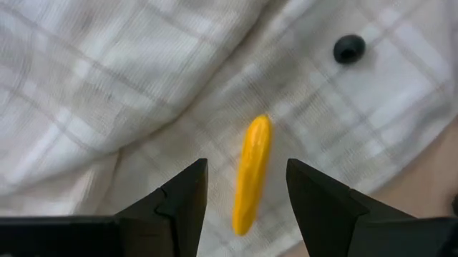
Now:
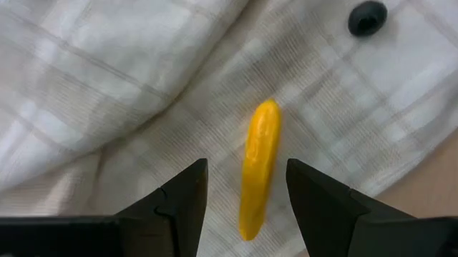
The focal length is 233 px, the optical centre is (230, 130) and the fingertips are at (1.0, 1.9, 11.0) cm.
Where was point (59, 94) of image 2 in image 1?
[89, 104]
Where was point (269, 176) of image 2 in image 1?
[260, 180]
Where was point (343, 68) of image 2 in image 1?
[328, 89]
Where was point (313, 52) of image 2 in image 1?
[302, 75]
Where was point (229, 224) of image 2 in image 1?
[224, 221]
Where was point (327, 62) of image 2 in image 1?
[315, 84]
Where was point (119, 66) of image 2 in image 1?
[139, 82]
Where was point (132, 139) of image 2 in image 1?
[145, 143]
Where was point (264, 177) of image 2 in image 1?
[255, 181]
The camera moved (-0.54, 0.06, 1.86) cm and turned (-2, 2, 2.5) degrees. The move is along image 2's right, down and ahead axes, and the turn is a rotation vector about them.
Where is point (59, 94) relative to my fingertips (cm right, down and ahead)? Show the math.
In image 1: (89, 104)
Lens distortion: small
Without the rotation = (89, 104) rotated by (2, -2, -2.5) degrees = (76, 102)
Disparity in x = 76 - 59 = 17 px
Pixels from centre = 76 - 230 = -154 px
Depth = (focal length · move right - pixels from centre · move ahead) / disparity = (233 · (-0.54) - (-154) · 1.86) / 17 = (-125.82 - (-286.44)) / 17 = 160.62 / 17 = 9.4 cm
Right of the camera = (x - centre x) · depth / focal length = (59 - 230) · 9.4 / 233 = -6.9 cm
Down from the camera = (y - centre y) · depth / focal length = (94 - 130) · 9.4 / 233 = -1.5 cm
Offset = (right, down, depth) - fingertips = (-6.9, -1.5, 9.4) - (1.0, 1.9, 11.0) = (-7.9, -3.4, -1.6) cm
Between the fingers? no
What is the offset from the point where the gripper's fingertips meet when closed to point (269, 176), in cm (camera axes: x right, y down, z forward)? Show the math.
In image 1: (260, 180)
Lens distortion: small
Without the rotation = (260, 180) rotated by (2, -2, -2.5) degrees = (254, 170)
Disparity in x = 254 - 269 = -15 px
Pixels from centre = 254 - 230 = 24 px
Depth = (focal length · move right - pixels from centre · move ahead) / disparity = (233 · (-0.54) - 24 · 1.86) / (-15) = (-125.82 - 44.64) / (-15) = -170.46 / (-15) = 11.4 cm
Right of the camera = (x - centre x) · depth / focal length = (269 - 230) · 11.4 / 233 = 1.9 cm
Down from the camera = (y - centre y) · depth / focal length = (176 - 130) · 11.4 / 233 = 2.3 cm
Offset = (right, down, depth) - fingertips = (1.9, 2.3, 11.4) - (1.0, 1.9, 11.0) = (0.9, 0.4, 0.4) cm
Between the fingers? yes
